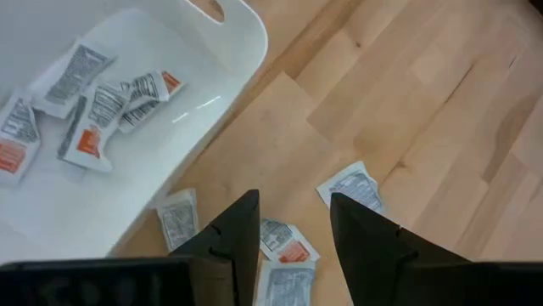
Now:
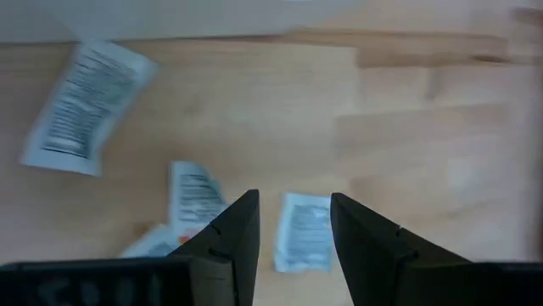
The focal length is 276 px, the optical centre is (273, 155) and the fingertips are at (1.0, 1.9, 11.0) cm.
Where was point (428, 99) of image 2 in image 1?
[358, 48]
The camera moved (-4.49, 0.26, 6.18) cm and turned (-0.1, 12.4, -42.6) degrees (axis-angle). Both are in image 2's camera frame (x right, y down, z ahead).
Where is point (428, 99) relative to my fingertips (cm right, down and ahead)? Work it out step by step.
In image 1: (358, 48)
Lens distortion: small
Corrected for the turn = (358, 48) rotated by (0.1, -12.4, 42.6) degrees = (347, 114)
Disparity in x = 347 - 428 = -81 px
Pixels from centre = 347 - 273 = 74 px
Depth = (focal length · move right - pixels from centre · move ahead) / disparity = (276 · (-4.49) - 74 · 6.18) / (-81) = (-1239.24 - 457.32) / (-81) = -1696.56 / (-81) = 20.9 cm
Right of the camera = (x - centre x) · depth / focal length = (428 - 273) · 20.9 / 276 = 11.7 cm
Down from the camera = (y - centre y) · depth / focal length = (99 - 155) · 20.9 / 276 = -4.2 cm
From the fingertips = (right, down, depth) - fingertips = (11.7, -4.2, 20.9) - (1.0, 1.9, 11.0) = (10.7, -6.1, 9.9) cm
Would the fingertips close on that exact spot? no
